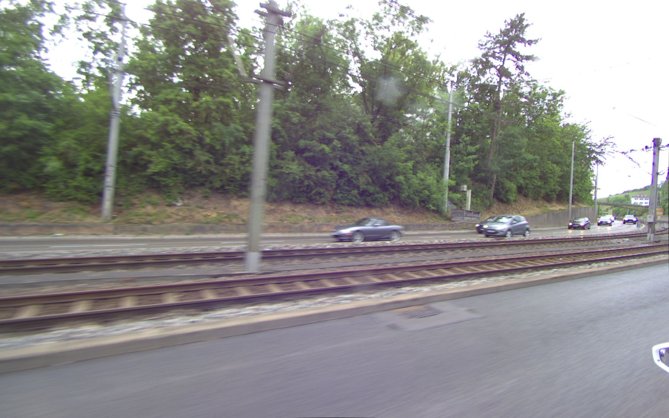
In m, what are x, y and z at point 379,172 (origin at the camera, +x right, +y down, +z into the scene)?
(3.25, -2.83, 26.21)

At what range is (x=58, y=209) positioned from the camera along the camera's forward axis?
643 inches

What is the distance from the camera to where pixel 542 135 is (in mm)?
41130

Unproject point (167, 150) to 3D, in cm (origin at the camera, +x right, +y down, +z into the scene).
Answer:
(-927, -320, 1877)

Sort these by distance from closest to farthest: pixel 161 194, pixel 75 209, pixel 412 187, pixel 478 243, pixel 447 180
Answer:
pixel 478 243 → pixel 75 209 → pixel 161 194 → pixel 412 187 → pixel 447 180

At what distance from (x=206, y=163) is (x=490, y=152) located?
30698mm

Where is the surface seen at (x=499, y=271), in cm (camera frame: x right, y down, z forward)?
(427, 153, 904)

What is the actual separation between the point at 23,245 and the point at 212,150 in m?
11.2

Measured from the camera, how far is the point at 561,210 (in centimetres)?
4664

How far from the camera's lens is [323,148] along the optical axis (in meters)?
22.6

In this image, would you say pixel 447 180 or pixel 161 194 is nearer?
pixel 161 194

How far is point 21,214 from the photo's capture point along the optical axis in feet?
50.4

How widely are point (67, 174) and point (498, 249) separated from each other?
808 inches

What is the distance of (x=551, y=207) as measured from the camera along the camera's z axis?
1713 inches

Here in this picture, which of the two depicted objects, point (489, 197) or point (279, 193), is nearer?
point (279, 193)

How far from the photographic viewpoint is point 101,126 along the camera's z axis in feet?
56.8

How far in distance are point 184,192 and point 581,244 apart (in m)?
21.6

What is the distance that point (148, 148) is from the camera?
18.3 meters

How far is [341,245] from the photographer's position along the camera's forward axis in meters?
13.2

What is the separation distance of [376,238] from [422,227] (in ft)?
41.1

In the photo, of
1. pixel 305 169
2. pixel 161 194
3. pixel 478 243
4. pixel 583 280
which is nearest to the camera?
pixel 583 280

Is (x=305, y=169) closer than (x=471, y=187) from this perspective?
Yes

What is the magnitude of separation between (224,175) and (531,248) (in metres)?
16.6
